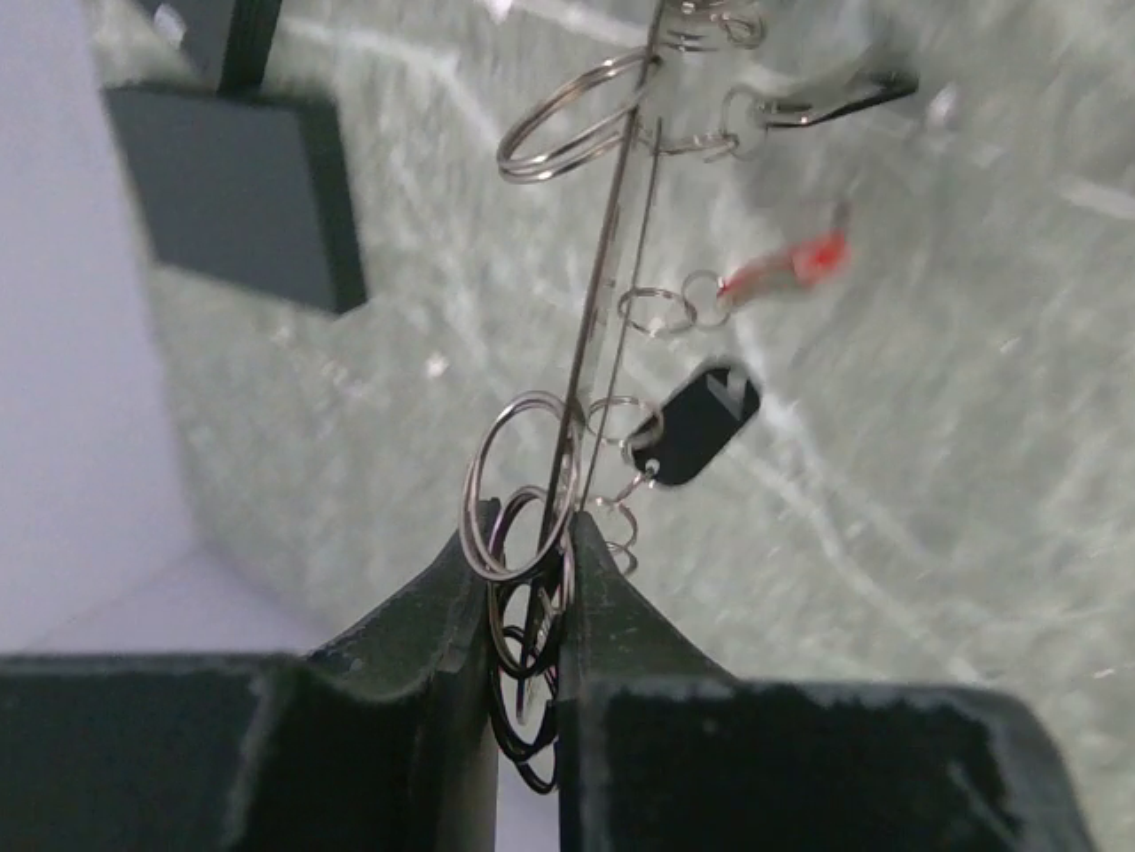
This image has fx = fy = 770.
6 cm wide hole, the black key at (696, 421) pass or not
Yes

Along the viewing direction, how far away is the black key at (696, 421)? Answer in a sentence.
The camera sees the black key at (696, 421) at a depth of 32.1 cm.

